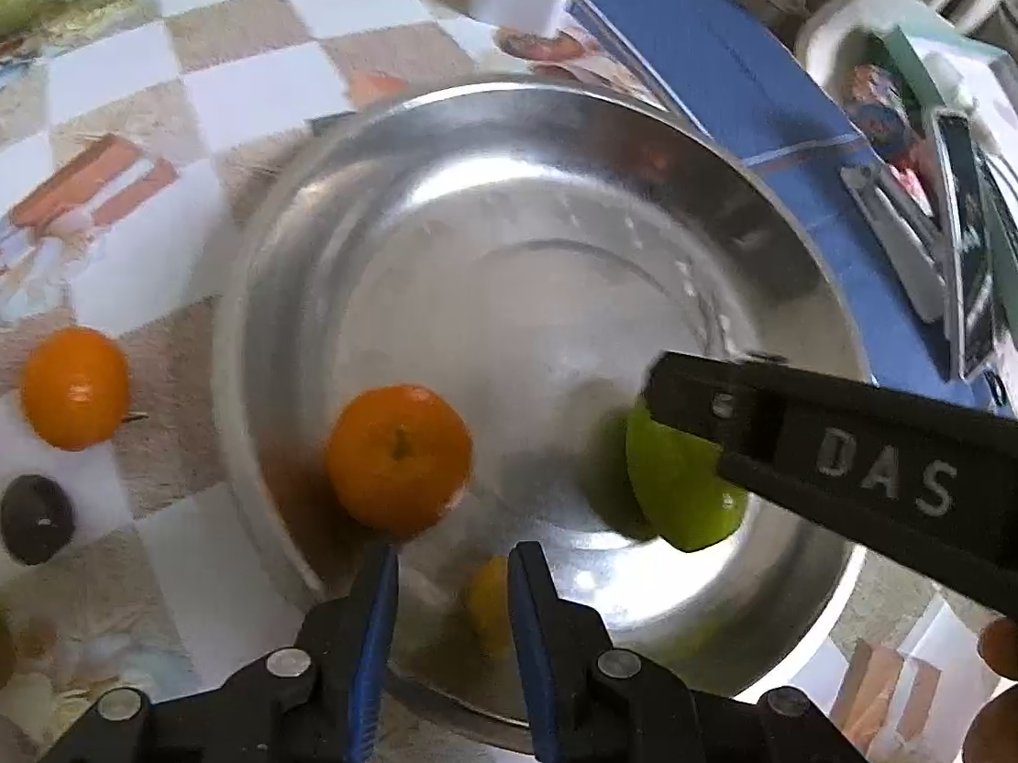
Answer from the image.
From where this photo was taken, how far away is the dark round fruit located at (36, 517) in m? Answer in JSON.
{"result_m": 0.128}
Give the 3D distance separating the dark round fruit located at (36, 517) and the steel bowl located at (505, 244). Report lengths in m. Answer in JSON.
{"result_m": 0.183}
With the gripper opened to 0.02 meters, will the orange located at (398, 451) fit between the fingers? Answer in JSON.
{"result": false}
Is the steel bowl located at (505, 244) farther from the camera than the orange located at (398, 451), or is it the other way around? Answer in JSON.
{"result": "steel bowl"}
